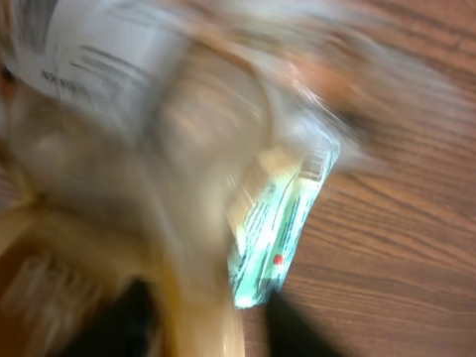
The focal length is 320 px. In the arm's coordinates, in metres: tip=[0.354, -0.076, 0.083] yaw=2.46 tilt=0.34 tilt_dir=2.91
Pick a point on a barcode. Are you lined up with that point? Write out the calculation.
Barcode: pixel (35, 35)
Going straight down, the gripper lands at: (155, 197)
Error right in the picture ~ -0.048 m
Error up in the picture ~ 0.078 m
Picture right, in the arm's axes = (cos(yaw), sin(yaw)) = (cos(2.46), sin(2.46)) = (-0.777, 0.630)
Picture up, in the arm's axes = (-sin(yaw), cos(yaw)) = (-0.630, -0.777)
Move = error right * picture right + error up * picture up = -0.048 * (-0.777, 0.630) + 0.078 * (-0.630, -0.777) = (-0.012, -0.091) m
Goal = tip + move = (0.354, -0.076) + (-0.012, -0.091) = (0.342, -0.167) m
Length of the move = sqrt((-0.012)**2 + (-0.091)**2) = 0.092 m
Lined up (within 0.02 m)? 0.092 >= 0.02, so no
